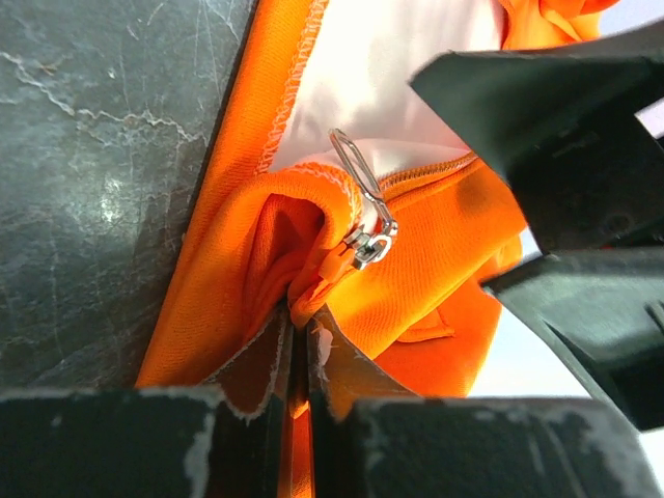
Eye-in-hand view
I'd like to know the distance between the surface at (661,385) and the surface at (478,331). [millimeters]
149 mm
How long would a straight line from the surface at (126,134) to the surface at (123,150) be (millimeters)?
3 mm
I'd like to know the distance between the surface at (546,143) and the surface at (407,114). [millimeters]
55 mm
